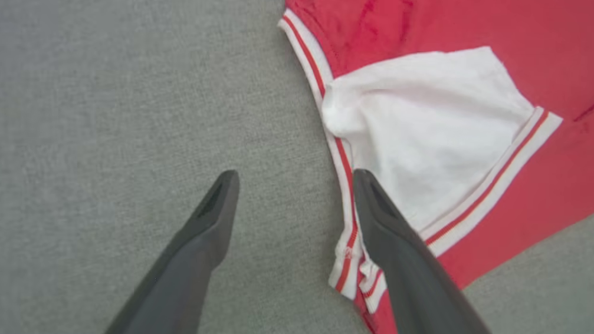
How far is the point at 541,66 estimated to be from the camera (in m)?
0.195

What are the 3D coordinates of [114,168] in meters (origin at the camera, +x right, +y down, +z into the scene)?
(-0.103, 0.001, 0.158)

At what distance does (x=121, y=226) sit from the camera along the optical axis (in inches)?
6.11

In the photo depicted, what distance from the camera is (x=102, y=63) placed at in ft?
0.540

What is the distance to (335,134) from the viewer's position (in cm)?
15.8

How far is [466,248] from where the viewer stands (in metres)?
0.167

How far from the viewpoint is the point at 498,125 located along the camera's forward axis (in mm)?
170

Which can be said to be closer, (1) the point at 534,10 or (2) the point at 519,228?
(2) the point at 519,228

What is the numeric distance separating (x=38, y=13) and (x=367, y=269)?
252 millimetres

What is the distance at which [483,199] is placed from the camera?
16.4 cm

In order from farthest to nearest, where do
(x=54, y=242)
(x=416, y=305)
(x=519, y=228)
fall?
(x=519, y=228), (x=54, y=242), (x=416, y=305)

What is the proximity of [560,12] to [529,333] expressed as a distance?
224mm

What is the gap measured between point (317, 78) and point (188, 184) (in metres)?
0.095

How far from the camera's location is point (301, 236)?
16.6cm

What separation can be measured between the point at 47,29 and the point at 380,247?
0.737ft

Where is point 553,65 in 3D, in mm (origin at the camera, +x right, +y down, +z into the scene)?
(177, -70, 197)

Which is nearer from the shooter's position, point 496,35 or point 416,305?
point 416,305

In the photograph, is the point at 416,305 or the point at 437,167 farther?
the point at 437,167

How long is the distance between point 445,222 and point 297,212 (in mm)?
82

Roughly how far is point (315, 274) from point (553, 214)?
5.95 inches

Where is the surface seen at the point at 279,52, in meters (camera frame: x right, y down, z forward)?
(-0.011, -0.072, 0.176)

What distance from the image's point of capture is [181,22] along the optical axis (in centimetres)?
17.2

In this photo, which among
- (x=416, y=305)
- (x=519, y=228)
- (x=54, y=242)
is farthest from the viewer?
(x=519, y=228)
